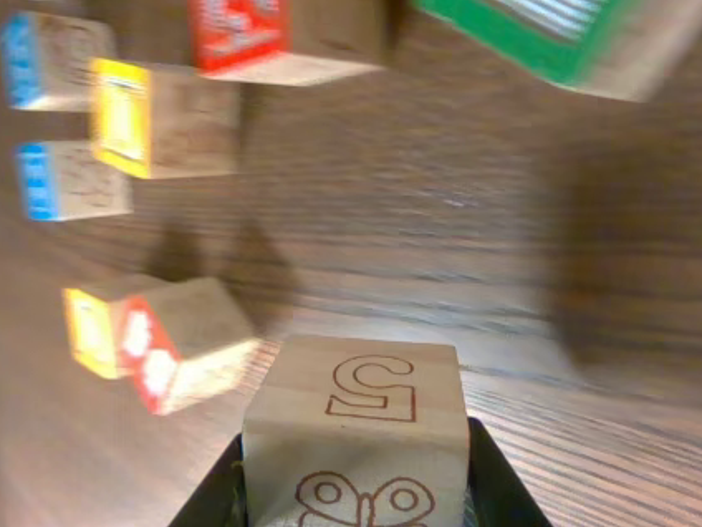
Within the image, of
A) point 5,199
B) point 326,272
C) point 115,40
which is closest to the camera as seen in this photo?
point 326,272

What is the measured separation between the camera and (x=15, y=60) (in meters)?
0.20

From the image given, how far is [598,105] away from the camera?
96mm

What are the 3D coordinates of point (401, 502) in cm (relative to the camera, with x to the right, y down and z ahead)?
(0.7, 3.4, 7.5)

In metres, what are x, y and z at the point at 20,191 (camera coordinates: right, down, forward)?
(-0.201, -0.044, 0.323)

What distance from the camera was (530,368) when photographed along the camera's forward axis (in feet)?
0.37

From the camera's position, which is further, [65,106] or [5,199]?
[5,199]

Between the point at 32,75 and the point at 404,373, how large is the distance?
184 millimetres

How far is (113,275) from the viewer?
0.821 ft

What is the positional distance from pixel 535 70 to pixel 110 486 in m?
0.32

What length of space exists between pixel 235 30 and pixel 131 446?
0.23m

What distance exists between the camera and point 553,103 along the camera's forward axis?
101 millimetres

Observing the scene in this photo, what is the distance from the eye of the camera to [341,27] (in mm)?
113

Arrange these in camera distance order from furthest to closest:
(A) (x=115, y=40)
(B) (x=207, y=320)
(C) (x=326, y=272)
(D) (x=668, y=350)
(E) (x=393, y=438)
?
(A) (x=115, y=40), (B) (x=207, y=320), (C) (x=326, y=272), (D) (x=668, y=350), (E) (x=393, y=438)

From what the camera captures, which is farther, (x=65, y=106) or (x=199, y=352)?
(x=65, y=106)

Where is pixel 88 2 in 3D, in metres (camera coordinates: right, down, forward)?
(-0.108, -0.108, 0.221)

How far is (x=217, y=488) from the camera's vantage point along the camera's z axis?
0.07 m

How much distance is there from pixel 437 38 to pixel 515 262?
0.05 metres

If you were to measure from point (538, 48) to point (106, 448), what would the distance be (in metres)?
0.31

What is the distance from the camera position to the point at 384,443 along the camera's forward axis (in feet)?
0.24

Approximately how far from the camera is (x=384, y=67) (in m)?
0.12

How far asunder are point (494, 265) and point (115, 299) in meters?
0.14

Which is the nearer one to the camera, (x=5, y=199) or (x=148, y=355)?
(x=148, y=355)
